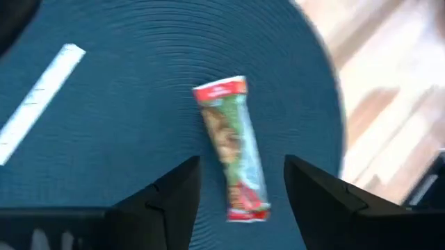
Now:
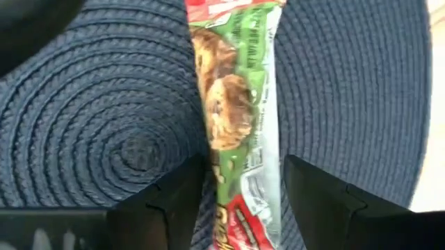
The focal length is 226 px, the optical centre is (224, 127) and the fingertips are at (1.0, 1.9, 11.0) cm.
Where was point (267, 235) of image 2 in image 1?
[259, 197]
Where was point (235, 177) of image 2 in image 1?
[236, 172]
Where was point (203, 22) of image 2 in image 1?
[206, 102]
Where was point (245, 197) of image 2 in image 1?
[244, 181]
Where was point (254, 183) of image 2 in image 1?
[248, 173]
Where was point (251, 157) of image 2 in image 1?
[242, 161]
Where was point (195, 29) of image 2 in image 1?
[202, 105]
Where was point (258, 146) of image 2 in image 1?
[245, 155]
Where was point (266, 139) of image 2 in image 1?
[249, 151]
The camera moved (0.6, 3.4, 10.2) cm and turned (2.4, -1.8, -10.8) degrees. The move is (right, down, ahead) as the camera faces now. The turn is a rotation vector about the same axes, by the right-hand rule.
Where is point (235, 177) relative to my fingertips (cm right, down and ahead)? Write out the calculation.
In image 1: (236, 172)
Lens distortion: small
Corrected for the turn = (236, 172) rotated by (-2.4, 1.8, 10.8) degrees = (234, 184)
Parallax in y = 184 - 177 = 7 px, too small to triangulate
Depth by eye ≈ 9.4 cm
Right of the camera = (x - centre x) · depth / focal length = (235 - 224) · 9.4 / 226 = 0.5 cm
Down from the camera = (y - centre y) · depth / focal length = (177 - 127) · 9.4 / 226 = 2.1 cm
Offset = (right, down, depth) - fingertips = (0.5, 2.1, 9.4) - (1.0, 1.9, 11.0) = (-0.5, 0.2, -1.6) cm
Would closing now pinch that exact spot? yes
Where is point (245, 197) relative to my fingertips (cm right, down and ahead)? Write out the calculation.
In image 1: (244, 181)
Lens distortion: small
Corrected for the turn = (244, 181) rotated by (-2.4, 1.8, 10.8) degrees = (240, 195)
Parallax in x = 240 - 245 = -5 px, too small to triangulate
Depth by eye ≈ 9.5 cm
Right of the camera = (x - centre x) · depth / focal length = (245 - 224) · 9.5 / 226 = 0.9 cm
Down from the camera = (y - centre y) · depth / focal length = (197 - 127) · 9.5 / 226 = 2.9 cm
Offset = (right, down, depth) - fingertips = (0.9, 2.9, 9.5) - (1.0, 1.9, 11.0) = (-0.1, 1.0, -1.5) cm
Would closing now pinch that exact spot? yes
